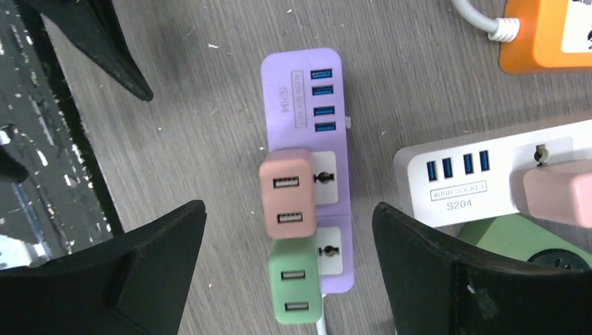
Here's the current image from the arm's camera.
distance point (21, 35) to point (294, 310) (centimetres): 26.9
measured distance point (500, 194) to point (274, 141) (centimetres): 14.2
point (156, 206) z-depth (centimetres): 23.5
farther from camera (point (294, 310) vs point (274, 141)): point (274, 141)
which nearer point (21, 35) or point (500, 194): point (500, 194)
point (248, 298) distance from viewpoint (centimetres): 24.4
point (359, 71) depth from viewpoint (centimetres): 20.4
